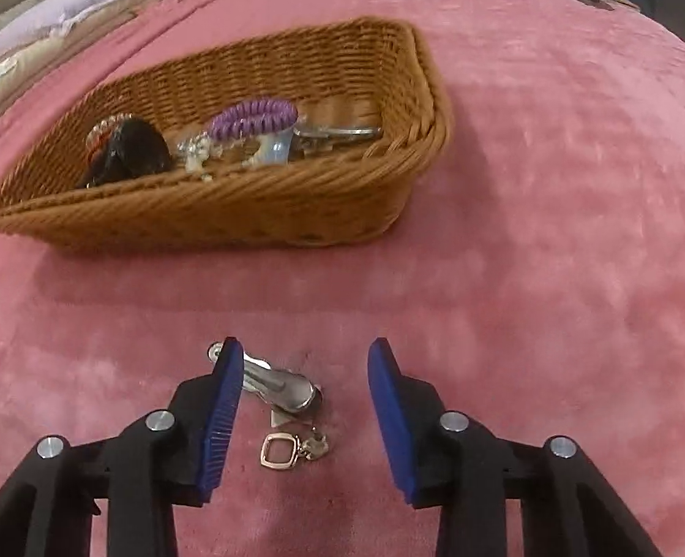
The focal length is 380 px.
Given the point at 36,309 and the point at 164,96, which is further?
the point at 164,96

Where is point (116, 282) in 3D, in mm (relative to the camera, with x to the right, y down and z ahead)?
(-127, 4, 186)

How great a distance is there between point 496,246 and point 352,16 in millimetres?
431

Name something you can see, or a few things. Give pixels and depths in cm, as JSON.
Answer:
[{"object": "silver clip", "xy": [276, 384], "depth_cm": 13.0}, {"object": "basket", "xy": [212, 203], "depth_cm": 12.7}]

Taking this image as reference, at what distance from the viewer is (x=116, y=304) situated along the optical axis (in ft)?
0.579

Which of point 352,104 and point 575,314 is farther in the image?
point 352,104

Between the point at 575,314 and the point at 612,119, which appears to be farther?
the point at 612,119

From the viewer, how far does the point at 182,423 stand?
7.6 centimetres

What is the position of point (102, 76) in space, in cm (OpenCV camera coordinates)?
(-41.5, -35.3, 49.4)

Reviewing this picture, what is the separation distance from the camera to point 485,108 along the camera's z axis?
0.234 metres

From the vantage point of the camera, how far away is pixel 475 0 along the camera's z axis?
43.6 cm

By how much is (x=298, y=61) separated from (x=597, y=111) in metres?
0.233

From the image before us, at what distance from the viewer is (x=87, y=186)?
0.196m

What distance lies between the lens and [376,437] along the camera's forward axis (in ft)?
0.399

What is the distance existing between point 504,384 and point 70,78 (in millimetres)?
854

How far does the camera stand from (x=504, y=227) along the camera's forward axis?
6.66 inches

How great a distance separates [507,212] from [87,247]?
242 millimetres

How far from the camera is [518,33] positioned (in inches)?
13.06
